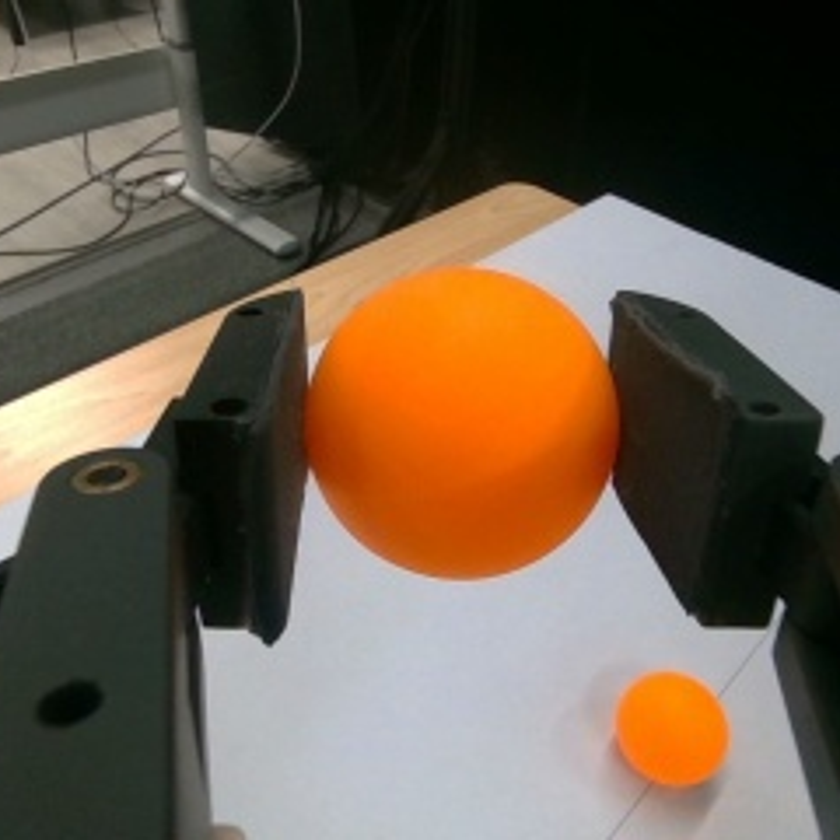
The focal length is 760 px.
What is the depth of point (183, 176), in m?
2.17
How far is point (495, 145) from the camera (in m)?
1.64
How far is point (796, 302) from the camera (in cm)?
54.8
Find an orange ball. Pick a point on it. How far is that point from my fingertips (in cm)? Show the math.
Where the fingertips would meet: at (442, 387), depth ≈ 10.8 cm
Orange ball: at (670, 715), depth ≈ 27.2 cm
Ahead = object depth - fingertip depth = 27.2 - 10.8 = 16.4 cm
Right of the fingertips ≈ 8.9 cm
Down from the fingertips ≈ 11.1 cm
Total distance = √(ahead² + right² + down²) = √(16.4² + 8.9² + 11.1²) = 21.7 cm
